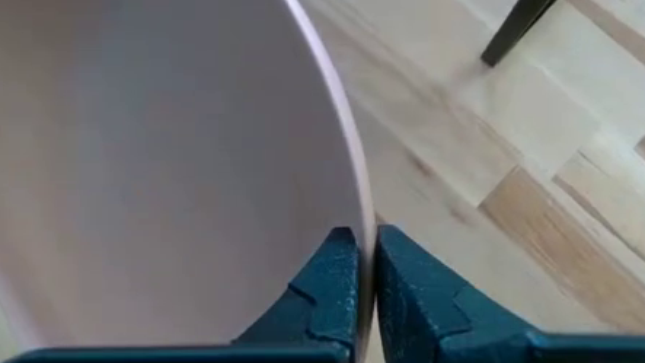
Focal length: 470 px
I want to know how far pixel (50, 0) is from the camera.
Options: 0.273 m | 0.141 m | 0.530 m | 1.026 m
0.141 m
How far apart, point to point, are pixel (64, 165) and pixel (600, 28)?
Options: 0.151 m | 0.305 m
0.305 m
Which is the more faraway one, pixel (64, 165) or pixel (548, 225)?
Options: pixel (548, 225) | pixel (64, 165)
pixel (548, 225)
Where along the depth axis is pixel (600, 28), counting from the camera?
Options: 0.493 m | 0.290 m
0.290 m
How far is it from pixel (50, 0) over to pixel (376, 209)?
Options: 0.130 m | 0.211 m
0.211 m
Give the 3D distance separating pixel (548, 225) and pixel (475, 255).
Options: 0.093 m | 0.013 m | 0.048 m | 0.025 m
0.048 m
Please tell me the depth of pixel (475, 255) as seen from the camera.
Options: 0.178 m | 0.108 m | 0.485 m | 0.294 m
0.294 m
